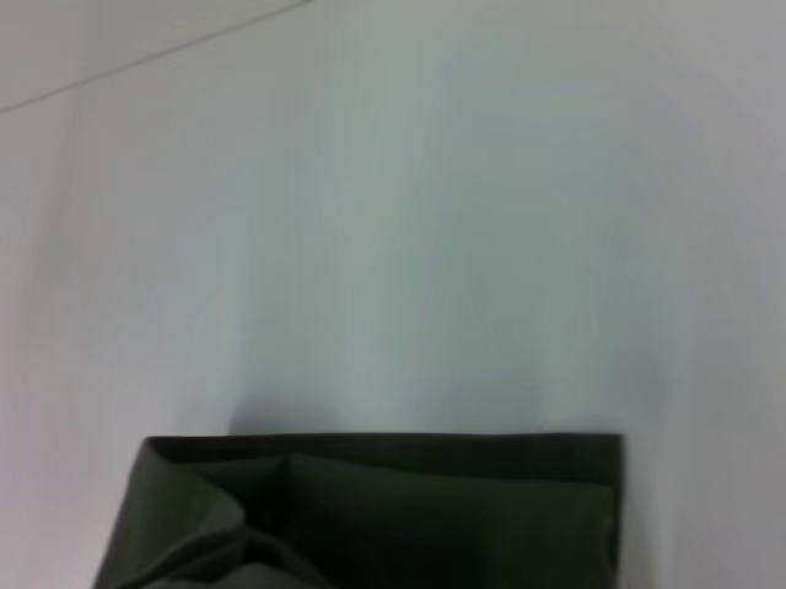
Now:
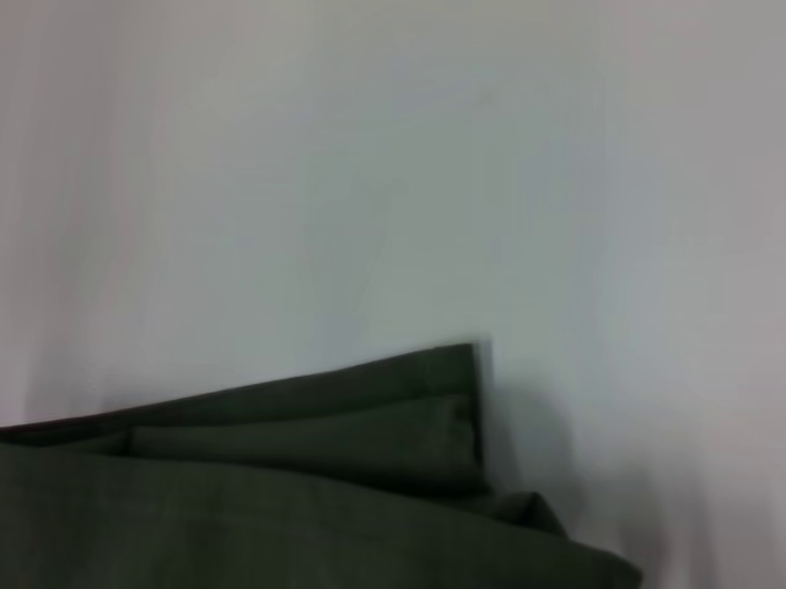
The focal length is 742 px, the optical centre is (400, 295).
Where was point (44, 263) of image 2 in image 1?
[201, 294]
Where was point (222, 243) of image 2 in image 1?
[373, 295]
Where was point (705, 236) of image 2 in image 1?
out of view
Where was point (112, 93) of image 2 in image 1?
[274, 147]
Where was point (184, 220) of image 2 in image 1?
[338, 270]
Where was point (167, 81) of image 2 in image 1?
[328, 141]
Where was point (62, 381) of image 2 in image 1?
[212, 403]
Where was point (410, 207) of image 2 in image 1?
[560, 284]
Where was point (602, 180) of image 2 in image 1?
[755, 281]
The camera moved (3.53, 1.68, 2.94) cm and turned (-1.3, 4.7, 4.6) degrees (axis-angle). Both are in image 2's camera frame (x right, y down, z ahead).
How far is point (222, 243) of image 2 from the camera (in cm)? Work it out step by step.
Match in image 1: (373, 295)
Lens distortion: small
With the camera's turn undone = (373, 295) rotated by (1.3, -4.7, -4.6) degrees = (311, 283)
Shift in x = 311 − 222 = 89 px
Pixels from centre = 311 − 400 = -89 px
Depth = (focal length × move right − pixels from centre × move ahead) / shift = (742 × 3.53 − (-89) × 2.94) / 89 = (2619.26 − (-261.66)) / 89 = 2880.92 / 89 = 32.4 cm
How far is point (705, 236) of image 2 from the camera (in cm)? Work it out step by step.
Match in image 1: out of view, so can't triangulate
Depth ≈ 21.6 cm
